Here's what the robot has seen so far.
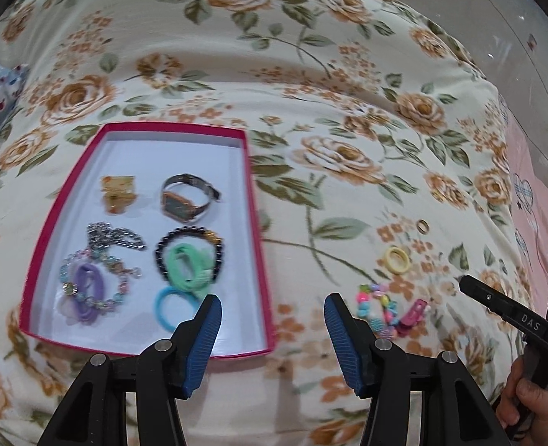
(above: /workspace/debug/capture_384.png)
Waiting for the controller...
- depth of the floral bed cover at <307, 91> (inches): 18.8
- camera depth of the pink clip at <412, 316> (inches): 8.0
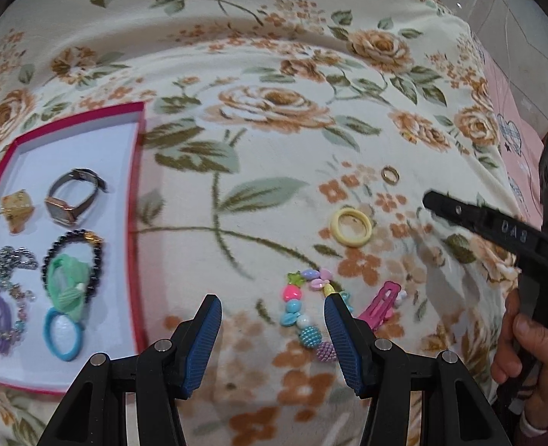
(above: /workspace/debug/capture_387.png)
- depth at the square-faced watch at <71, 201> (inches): 6.3
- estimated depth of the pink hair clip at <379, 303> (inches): 6.1
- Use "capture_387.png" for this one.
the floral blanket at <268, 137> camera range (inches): 9.5
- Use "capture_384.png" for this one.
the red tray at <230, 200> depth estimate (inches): 10.4
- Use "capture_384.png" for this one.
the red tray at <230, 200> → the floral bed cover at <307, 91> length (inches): 14.5
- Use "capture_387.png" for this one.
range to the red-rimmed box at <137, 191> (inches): 7.2
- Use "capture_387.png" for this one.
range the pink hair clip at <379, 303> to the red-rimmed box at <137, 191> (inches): 8.6
